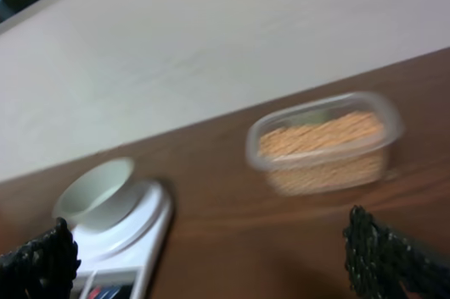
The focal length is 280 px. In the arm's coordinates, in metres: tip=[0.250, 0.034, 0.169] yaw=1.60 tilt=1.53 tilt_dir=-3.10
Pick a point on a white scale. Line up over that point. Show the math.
White scale: at (118, 251)
Where the gripper would land: below the image
Gap right in the image ≈ -0.176 m
Gap up in the image ≈ 0.176 m
Image right, in the arm's axes = (cos(yaw), sin(yaw)) = (cos(1.60), sin(1.60)) = (-0.029, 1.000)
Image up, in the arm's axes = (-sin(yaw), cos(yaw)) = (-1.000, -0.029)
Move = gap right * image right + gap up * image up = -0.176 * (-0.029, 1.000) + 0.176 * (-1.000, -0.029) = (-0.171, -0.181) m
Goal = tip + move = (0.250, 0.034) + (-0.171, -0.181) = (0.079, -0.147) m
Length of the move = sqrt((-0.171)^2 + (-0.181)^2) = 0.249 m
Already lined up (within 0.02 m)? 0.249 >= 0.02, so no
